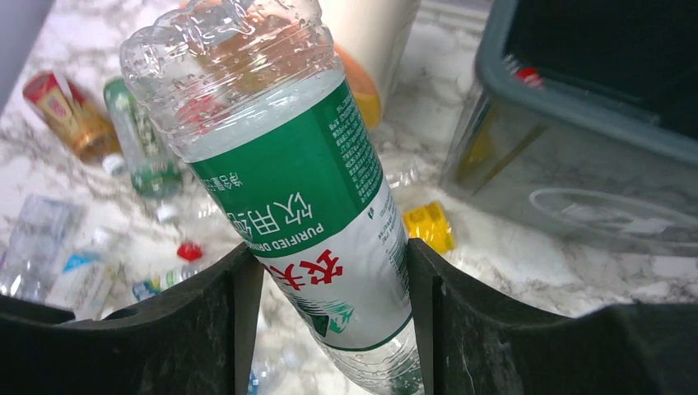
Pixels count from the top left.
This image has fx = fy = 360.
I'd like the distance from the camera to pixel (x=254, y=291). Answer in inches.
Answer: around 4.9 in
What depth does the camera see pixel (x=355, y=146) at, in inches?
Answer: around 4.6 in
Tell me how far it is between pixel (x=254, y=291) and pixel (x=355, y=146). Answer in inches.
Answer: around 2.4 in
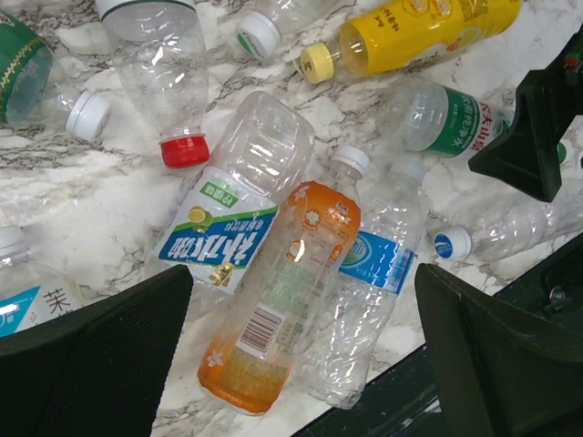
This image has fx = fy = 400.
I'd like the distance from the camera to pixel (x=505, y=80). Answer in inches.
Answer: around 17.4 in
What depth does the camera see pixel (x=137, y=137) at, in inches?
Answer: around 12.2 in
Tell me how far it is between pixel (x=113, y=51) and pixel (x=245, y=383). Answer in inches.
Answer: around 9.9 in
